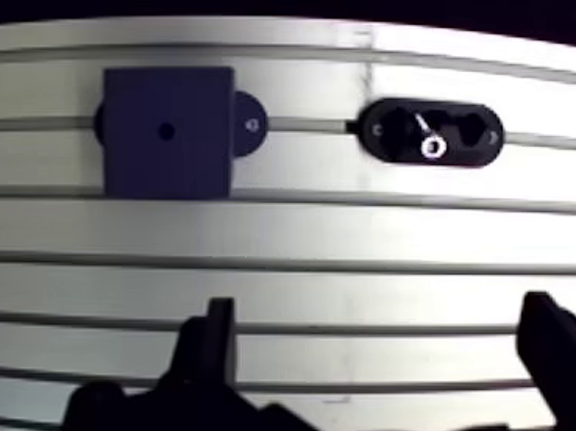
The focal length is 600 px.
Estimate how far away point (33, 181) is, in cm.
41.1
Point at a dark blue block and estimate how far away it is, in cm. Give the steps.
Pixel: (167, 103)
Edges: (169, 67), (169, 199)
Apparent size = 199 − 67 = 132 px
Actual size ≈ 7.6 cm
Distance = focal length × actual size ÷ apparent size = 600 × 7.6 ÷ 132 = 34.5 cm
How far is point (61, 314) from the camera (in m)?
0.437
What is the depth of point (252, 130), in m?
0.394
